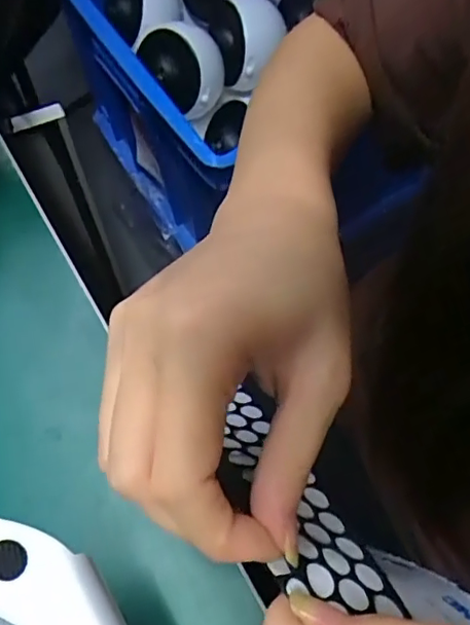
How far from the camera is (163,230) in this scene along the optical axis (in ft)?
2.711

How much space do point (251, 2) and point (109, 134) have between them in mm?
297

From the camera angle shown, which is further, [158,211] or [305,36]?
[158,211]

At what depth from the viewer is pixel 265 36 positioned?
715 millimetres

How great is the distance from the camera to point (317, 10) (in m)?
0.304

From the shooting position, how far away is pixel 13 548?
0.471 feet

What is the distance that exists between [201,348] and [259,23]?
68.2cm

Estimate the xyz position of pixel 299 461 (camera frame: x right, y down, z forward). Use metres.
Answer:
(0.018, 0.041, 0.158)

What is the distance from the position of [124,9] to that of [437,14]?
1.902 ft

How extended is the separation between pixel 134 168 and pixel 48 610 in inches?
32.05

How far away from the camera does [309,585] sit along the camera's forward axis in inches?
6.18

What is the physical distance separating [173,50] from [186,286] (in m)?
0.607

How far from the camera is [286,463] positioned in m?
0.158

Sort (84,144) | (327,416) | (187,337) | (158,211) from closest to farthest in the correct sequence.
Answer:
(187,337) < (327,416) < (158,211) < (84,144)

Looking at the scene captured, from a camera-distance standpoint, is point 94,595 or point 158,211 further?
point 158,211

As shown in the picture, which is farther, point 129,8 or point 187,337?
point 129,8

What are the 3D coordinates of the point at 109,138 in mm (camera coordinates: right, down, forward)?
(-196, -272, 899)

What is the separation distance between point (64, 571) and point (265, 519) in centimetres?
5.4

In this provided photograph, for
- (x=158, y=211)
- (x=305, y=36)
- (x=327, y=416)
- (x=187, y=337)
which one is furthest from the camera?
(x=158, y=211)

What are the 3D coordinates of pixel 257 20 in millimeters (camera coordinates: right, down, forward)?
(28, -360, 712)

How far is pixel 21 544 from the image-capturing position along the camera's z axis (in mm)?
145

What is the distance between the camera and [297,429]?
0.158 m

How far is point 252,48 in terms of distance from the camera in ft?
2.292
